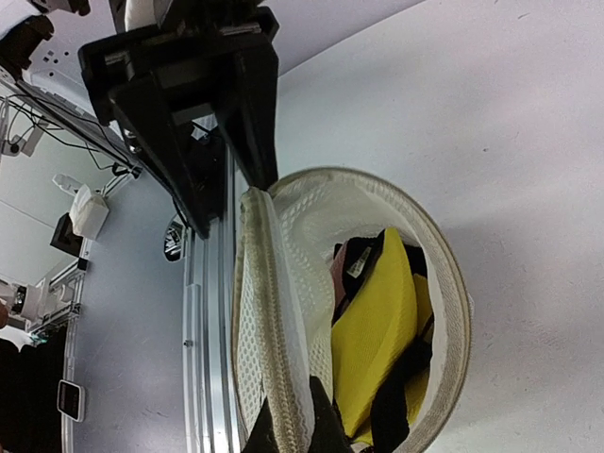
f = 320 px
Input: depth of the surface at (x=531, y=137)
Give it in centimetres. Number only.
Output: 26.5
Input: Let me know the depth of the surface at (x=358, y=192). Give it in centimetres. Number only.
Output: 15.3
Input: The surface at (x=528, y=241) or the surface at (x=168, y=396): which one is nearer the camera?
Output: surface at (x=528, y=241)
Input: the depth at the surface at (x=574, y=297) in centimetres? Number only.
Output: 19.4
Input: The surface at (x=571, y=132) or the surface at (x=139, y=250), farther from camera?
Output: surface at (x=139, y=250)
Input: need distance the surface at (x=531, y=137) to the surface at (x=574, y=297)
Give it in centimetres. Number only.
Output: 16.7
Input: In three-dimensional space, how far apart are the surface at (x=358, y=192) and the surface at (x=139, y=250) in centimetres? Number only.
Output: 53.8
